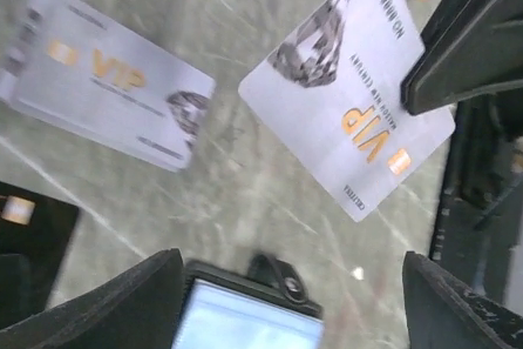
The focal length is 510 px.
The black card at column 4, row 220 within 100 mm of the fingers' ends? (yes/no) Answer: No
